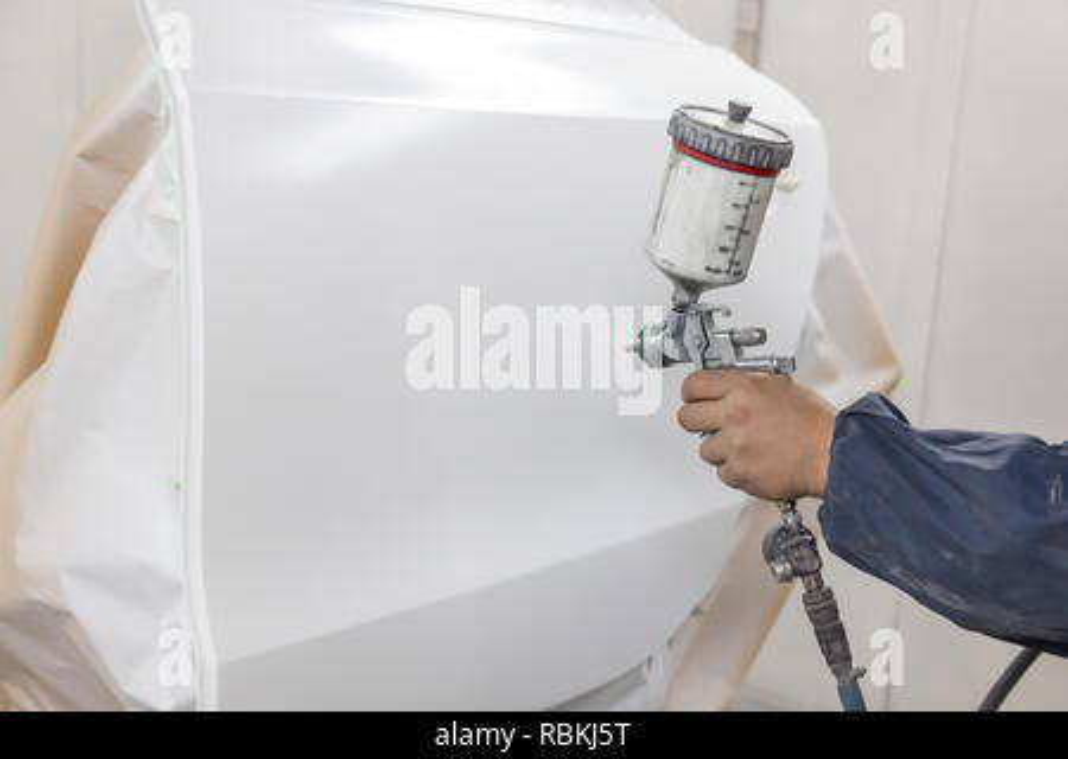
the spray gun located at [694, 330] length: 0.43 meters
